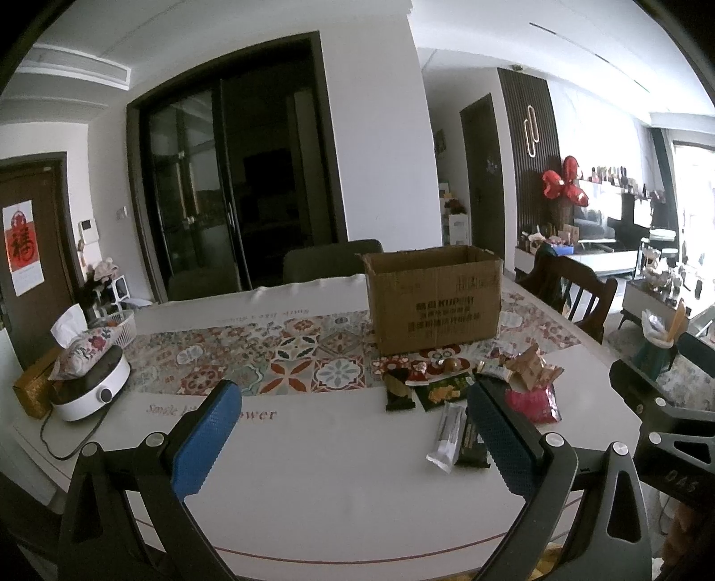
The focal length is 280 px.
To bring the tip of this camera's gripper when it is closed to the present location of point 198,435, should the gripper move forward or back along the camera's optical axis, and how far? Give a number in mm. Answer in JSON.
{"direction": "back", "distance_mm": 60}

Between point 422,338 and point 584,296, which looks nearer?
point 422,338

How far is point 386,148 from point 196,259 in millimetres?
1532

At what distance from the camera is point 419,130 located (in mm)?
1402

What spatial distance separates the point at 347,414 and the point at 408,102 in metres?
1.719

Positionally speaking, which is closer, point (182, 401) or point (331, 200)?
point (182, 401)

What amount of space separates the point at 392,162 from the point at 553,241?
1838mm

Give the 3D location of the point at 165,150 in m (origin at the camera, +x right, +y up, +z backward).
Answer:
(-1.400, 1.137, -1.438)

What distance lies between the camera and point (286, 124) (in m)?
1.518

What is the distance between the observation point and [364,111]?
1.346 metres

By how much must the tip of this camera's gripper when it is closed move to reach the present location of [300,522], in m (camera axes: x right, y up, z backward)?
(-0.055, -0.189, -0.082)

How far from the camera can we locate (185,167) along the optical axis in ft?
4.974

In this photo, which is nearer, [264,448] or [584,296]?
[264,448]

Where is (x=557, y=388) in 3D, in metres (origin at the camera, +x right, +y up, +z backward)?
(0.309, -0.128, -0.318)

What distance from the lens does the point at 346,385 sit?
1.384 ft

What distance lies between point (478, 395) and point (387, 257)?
1.549ft

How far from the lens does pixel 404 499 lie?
0.749 feet

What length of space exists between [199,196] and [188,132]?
513 millimetres

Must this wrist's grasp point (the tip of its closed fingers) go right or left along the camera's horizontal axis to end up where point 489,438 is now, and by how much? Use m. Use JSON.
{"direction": "right", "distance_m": 0.050}

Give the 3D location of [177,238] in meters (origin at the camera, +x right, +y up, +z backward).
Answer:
(-1.329, 0.493, -1.721)

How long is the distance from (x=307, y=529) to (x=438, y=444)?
174mm

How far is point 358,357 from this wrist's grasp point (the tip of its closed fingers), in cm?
36.5

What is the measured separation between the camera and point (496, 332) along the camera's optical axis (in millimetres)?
471

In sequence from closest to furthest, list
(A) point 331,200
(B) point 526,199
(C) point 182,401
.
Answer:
(C) point 182,401, (A) point 331,200, (B) point 526,199

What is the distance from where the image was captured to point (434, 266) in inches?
22.09

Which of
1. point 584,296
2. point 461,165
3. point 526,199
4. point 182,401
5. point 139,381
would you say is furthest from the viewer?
point 461,165

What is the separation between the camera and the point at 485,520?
0.182m
